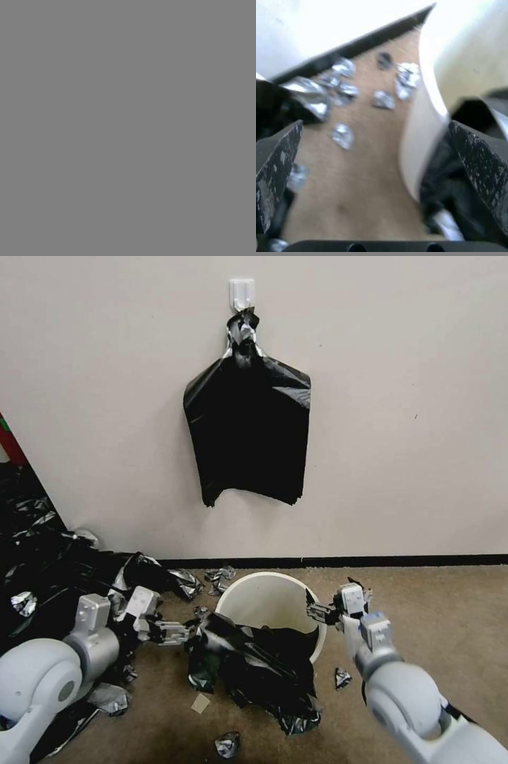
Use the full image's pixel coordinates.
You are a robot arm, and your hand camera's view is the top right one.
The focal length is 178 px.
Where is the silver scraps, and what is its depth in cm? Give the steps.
Location: (342, 135)
Opposite edges: (333, 129), (352, 142)
Span in the image = √((352 - 333)² + (142 - 129)²) = 23 px
Actual span ≈ 6.0 cm
Distance from the camera = focal length · actual span / span in the image = 178 · 6.0 / 23 = 46.4 cm
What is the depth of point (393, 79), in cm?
56.3
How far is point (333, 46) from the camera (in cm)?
51.8
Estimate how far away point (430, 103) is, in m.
0.227
